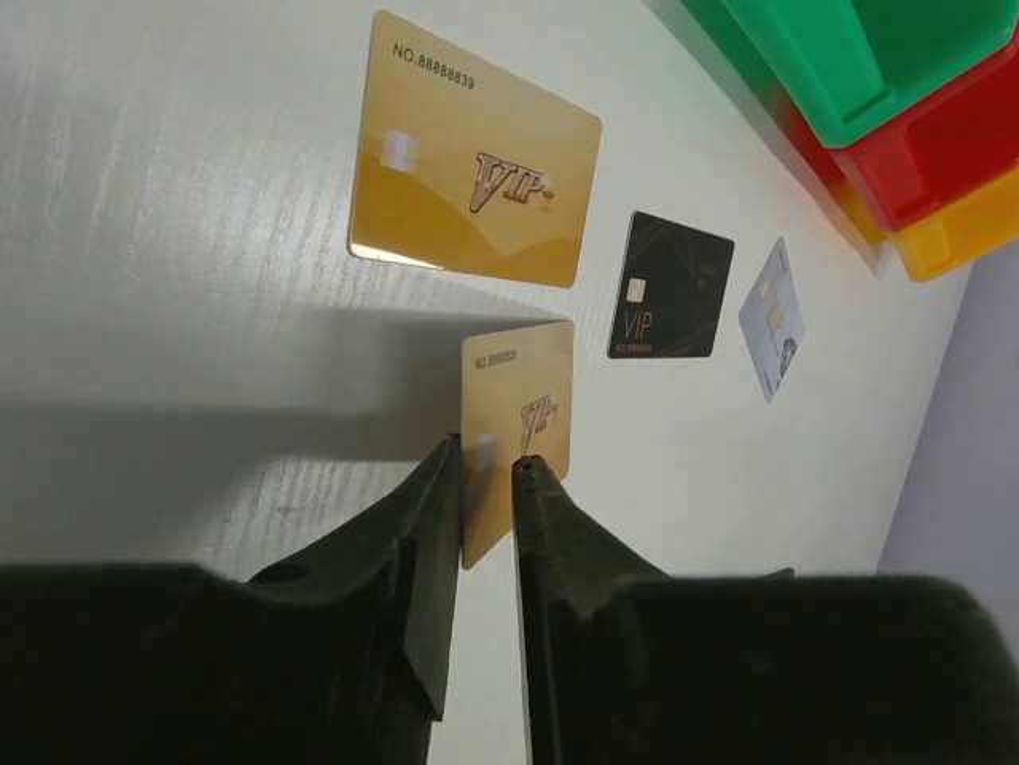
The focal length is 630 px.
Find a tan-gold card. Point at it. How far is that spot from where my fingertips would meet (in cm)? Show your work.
Where the fingertips would meet: at (486, 469), depth ~ 14.9 cm
Tan-gold card: at (475, 160), depth ~ 16.4 cm
Ahead = object depth - fingertip depth = 16.4 - 14.9 = 1.5 cm
Right of the fingertips ~ -0.4 cm
Down from the fingertips ~ -7.9 cm
Total distance = sqrt(ahead**2 + right**2 + down**2) = sqrt(1.5**2 + (-0.4)**2 + (-7.9)**2) = 8.1 cm
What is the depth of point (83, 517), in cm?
11.8
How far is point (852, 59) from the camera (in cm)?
22.3
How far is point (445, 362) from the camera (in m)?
0.17
